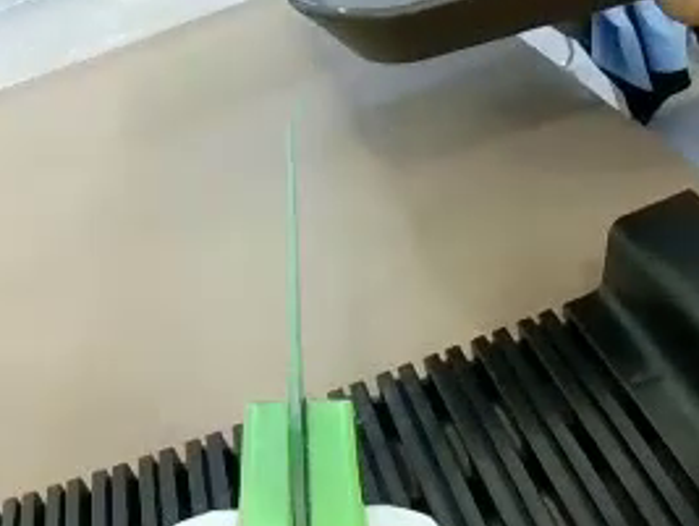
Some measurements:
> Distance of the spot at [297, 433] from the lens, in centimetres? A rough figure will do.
14
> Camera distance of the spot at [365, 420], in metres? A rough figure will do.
0.28
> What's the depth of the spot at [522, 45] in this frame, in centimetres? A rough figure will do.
52
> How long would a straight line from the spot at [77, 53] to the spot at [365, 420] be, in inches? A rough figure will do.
21
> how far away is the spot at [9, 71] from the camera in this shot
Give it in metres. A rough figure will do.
0.71
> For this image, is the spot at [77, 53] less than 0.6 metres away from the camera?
No
